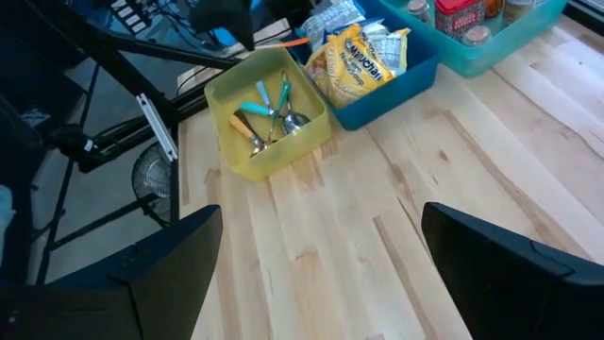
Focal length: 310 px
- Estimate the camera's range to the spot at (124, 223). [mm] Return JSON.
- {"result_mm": 1916}
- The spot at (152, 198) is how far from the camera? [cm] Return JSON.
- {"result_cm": 134}
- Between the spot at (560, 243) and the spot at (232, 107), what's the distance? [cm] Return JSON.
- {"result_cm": 59}
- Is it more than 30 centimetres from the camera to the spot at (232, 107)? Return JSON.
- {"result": true}
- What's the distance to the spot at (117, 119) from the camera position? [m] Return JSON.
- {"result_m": 2.61}
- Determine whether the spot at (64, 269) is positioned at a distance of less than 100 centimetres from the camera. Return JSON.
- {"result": false}
